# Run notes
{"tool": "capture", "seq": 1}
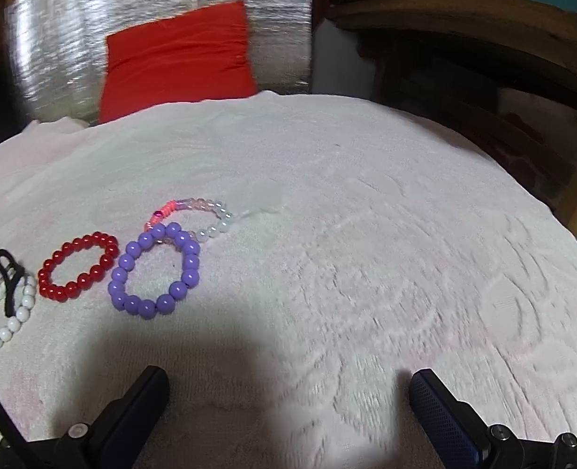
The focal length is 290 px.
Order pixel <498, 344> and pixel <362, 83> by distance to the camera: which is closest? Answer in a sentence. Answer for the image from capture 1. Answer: I'd say pixel <498, 344>.
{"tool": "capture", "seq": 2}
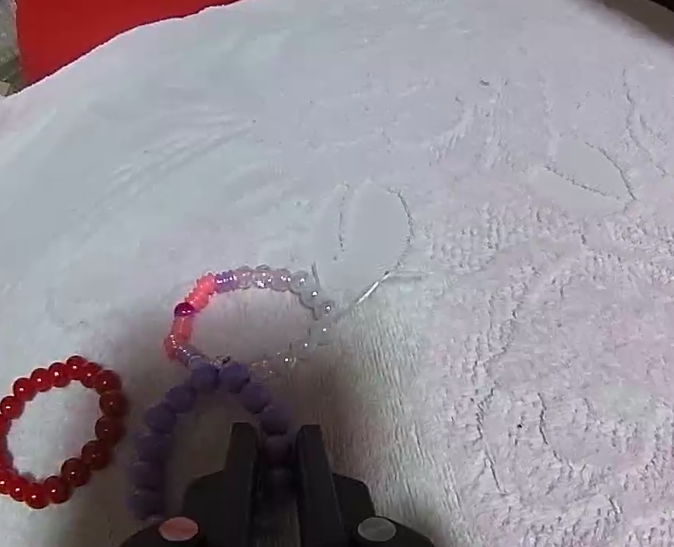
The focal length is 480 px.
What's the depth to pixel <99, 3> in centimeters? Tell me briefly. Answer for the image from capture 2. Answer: Maybe 51.7 cm.
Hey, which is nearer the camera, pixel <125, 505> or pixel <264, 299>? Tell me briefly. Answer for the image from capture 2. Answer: Pixel <125, 505>.
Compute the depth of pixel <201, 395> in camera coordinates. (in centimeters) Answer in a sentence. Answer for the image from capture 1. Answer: Pixel <201, 395> sits about 9.6 cm away.
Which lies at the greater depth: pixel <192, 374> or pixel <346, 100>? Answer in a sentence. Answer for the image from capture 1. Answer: The more distant is pixel <346, 100>.
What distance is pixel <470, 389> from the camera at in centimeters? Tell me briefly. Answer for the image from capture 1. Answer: 9.4 cm or so.
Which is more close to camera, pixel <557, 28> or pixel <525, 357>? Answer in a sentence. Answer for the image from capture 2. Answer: The closer one is pixel <525, 357>.
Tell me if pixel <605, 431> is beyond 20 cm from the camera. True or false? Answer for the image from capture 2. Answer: False
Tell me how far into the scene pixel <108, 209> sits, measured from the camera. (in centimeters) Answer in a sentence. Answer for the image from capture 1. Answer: It's roughly 20.4 cm from the lens.
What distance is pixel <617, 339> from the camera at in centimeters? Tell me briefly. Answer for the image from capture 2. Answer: Somewhere near 13.6 cm.
